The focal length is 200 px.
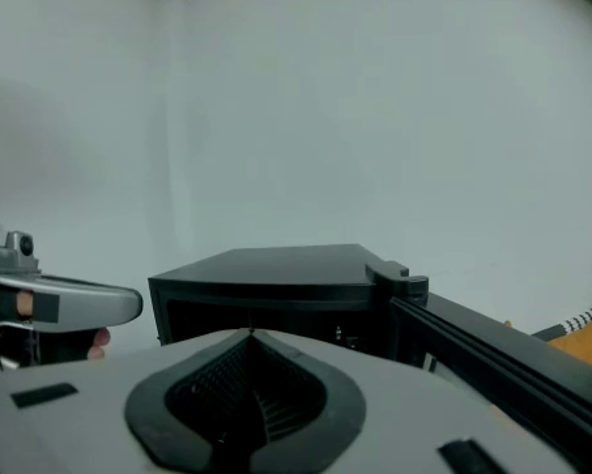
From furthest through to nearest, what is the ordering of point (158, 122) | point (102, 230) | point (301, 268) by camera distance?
point (158, 122)
point (102, 230)
point (301, 268)

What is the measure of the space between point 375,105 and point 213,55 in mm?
602

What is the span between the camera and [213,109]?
0.55 m

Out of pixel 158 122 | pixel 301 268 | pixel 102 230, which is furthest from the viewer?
pixel 158 122

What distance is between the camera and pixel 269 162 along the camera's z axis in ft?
1.83

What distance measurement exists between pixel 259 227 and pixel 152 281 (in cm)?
36.3

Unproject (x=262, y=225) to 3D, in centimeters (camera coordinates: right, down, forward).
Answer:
(-10.2, -3.6, 58.5)

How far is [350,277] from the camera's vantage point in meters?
0.26

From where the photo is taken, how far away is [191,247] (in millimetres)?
622

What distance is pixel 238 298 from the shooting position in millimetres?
242

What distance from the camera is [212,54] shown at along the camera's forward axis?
0.53 metres

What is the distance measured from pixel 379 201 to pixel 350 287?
0.38 m

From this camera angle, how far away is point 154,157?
54.1 cm

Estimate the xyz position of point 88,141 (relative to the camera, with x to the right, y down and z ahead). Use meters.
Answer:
(-0.597, -0.293, 0.342)

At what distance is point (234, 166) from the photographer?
0.57 m

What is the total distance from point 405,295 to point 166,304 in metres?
0.32

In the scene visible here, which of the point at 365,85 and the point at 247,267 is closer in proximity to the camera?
the point at 247,267

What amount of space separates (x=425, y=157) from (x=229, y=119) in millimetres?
599

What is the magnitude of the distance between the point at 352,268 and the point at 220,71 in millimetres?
757

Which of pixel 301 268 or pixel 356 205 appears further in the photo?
pixel 356 205

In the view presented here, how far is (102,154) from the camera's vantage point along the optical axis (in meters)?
0.40

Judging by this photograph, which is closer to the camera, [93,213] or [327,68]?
[93,213]

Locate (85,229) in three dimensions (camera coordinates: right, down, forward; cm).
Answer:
(-58.1, -2.1, 35.5)
